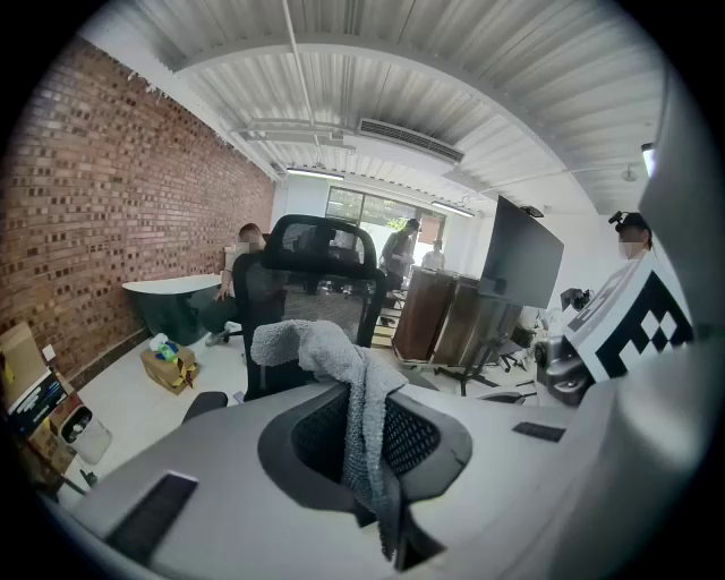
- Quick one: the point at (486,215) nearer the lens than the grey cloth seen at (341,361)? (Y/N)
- N
